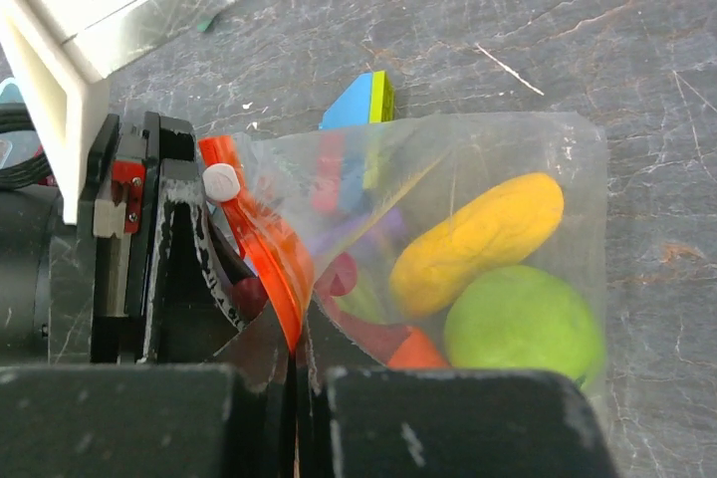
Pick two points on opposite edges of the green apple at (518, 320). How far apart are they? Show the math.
True span ≈ 9.4 cm
Edge pixels: (450, 309), (603, 334)
Span in the image = √((603 − 450)² + (334 − 309)²) = 155 px
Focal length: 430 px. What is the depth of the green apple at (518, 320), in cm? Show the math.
Depth = focal length × true span ÷ span in the image = 430 × 9.4 ÷ 155 = 26.1 cm
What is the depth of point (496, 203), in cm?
27.9
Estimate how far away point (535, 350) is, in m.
0.247
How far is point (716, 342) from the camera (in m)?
0.240
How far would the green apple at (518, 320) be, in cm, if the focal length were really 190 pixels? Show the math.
Depth = focal length × true span ÷ span in the image = 190 × 9.4 ÷ 155 = 11.5 cm
